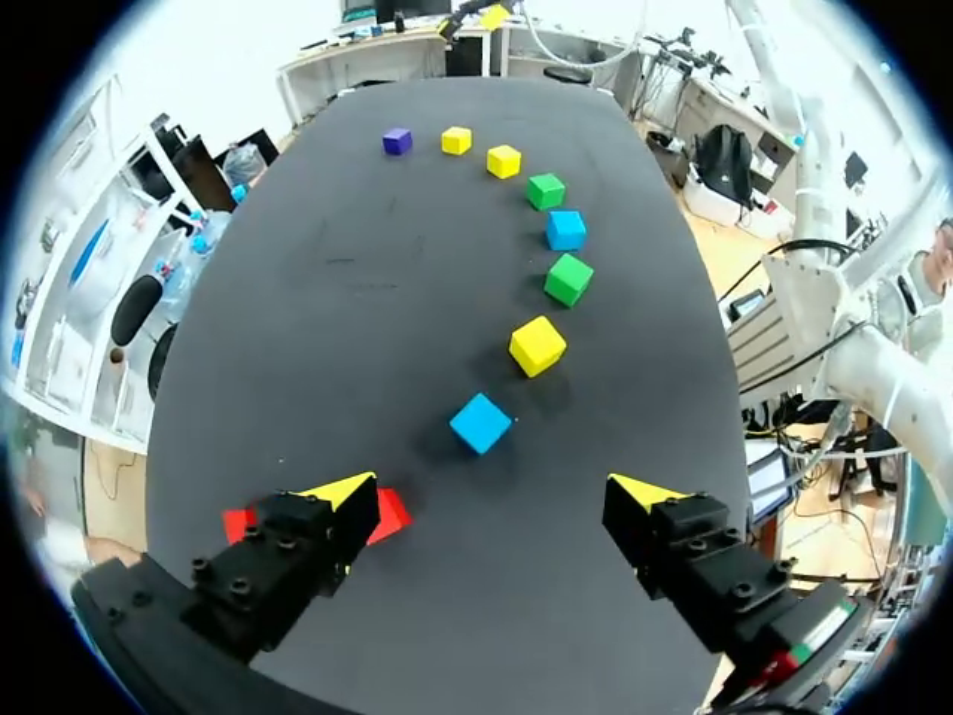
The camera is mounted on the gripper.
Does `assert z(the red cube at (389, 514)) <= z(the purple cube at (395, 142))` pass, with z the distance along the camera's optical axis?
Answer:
Yes
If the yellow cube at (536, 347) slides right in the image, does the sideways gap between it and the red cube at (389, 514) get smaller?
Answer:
No
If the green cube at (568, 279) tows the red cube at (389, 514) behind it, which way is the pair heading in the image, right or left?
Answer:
Right
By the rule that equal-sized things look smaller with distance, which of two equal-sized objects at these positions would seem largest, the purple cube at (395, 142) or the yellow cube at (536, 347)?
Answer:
The yellow cube
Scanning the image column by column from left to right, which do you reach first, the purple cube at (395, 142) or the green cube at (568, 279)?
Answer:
The purple cube
